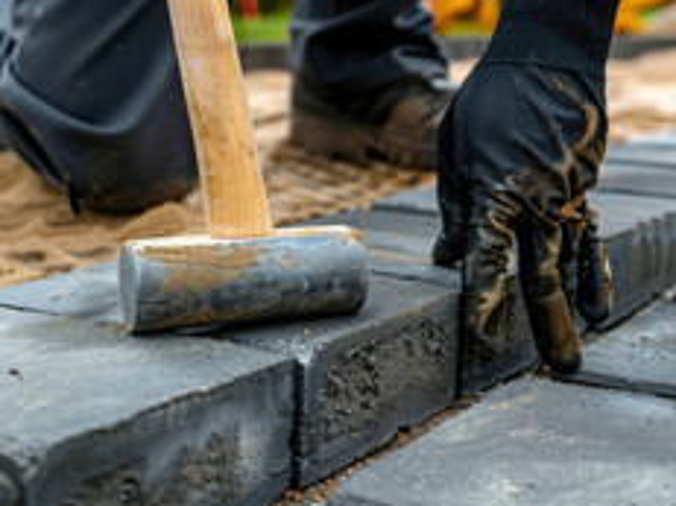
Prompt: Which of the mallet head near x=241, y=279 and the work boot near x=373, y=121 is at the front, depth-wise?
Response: mallet head

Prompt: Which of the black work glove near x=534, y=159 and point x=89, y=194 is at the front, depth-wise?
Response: black work glove near x=534, y=159

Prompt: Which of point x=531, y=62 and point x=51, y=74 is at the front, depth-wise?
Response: point x=531, y=62

